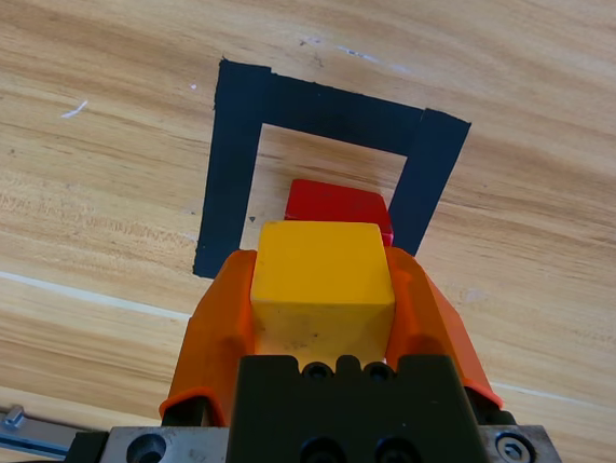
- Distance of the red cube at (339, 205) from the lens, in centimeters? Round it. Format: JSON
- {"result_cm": 17}
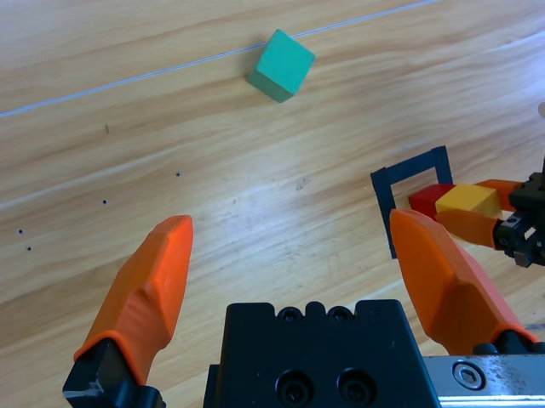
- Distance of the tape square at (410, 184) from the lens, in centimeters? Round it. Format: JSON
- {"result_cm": 38}
